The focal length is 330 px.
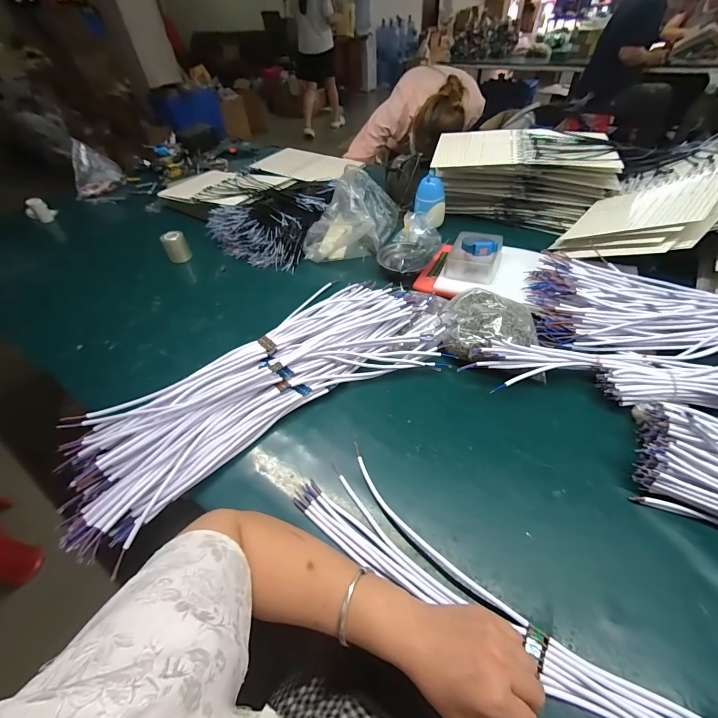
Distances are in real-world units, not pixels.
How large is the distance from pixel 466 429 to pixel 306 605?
316 millimetres

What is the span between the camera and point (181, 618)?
0.205 metres

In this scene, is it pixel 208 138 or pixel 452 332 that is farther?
pixel 208 138

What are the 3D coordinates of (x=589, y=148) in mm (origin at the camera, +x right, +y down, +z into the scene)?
(556, -509, 799)

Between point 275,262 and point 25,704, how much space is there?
843mm

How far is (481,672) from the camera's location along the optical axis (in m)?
0.268

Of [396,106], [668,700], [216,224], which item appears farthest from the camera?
[396,106]

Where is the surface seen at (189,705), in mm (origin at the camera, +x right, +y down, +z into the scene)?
(-79, 162, 155)

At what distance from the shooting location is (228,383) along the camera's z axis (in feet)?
1.724

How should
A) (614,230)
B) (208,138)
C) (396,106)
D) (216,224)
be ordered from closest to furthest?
(614,230) → (216,224) → (396,106) → (208,138)

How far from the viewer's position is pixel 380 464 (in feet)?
1.540

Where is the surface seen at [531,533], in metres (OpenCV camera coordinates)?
(0.210, 0.213, 0.402)

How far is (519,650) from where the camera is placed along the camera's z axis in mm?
292

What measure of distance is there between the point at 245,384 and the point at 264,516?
0.732 ft

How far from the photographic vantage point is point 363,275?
83.5cm

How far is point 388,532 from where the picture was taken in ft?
1.342

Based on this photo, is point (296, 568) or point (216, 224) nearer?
point (296, 568)

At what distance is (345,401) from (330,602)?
0.926 feet

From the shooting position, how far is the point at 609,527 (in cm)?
39.9

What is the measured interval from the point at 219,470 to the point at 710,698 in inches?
22.54

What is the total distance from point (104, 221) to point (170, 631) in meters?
1.552

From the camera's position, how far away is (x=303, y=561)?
1.095 ft

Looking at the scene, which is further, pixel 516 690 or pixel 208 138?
pixel 208 138
